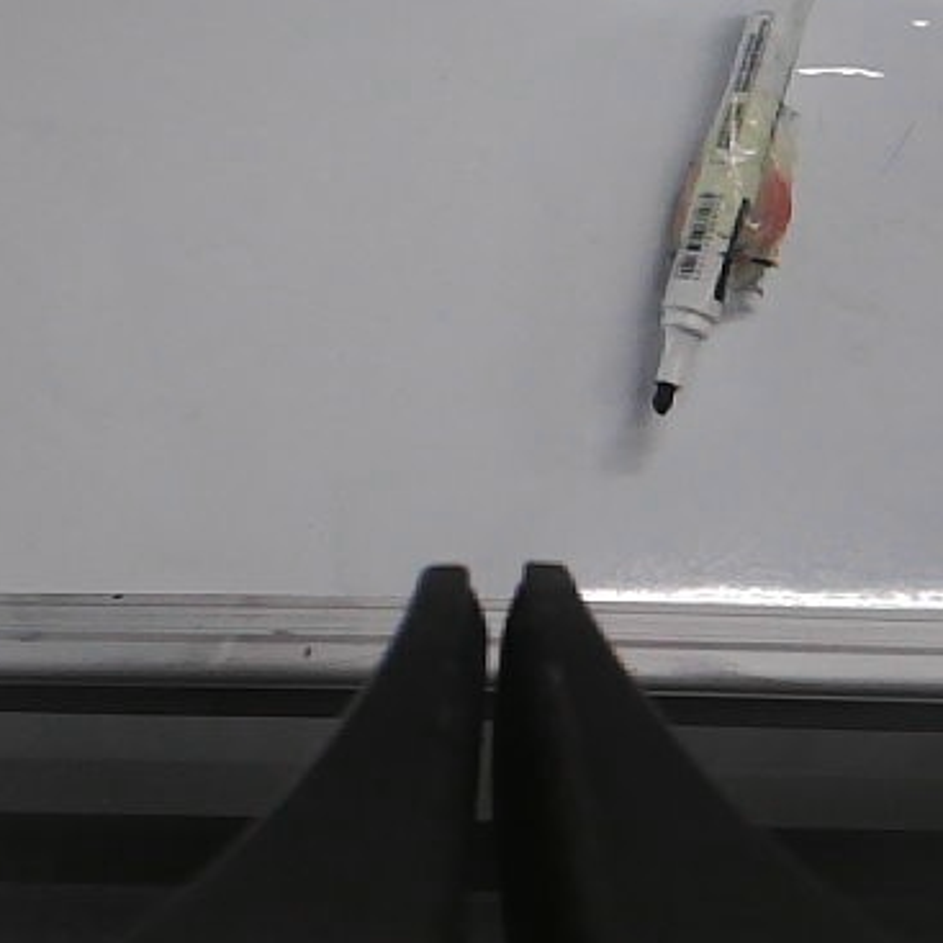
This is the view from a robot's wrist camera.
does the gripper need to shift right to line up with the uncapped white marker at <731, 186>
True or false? True.
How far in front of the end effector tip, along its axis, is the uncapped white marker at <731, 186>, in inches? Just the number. 8.3
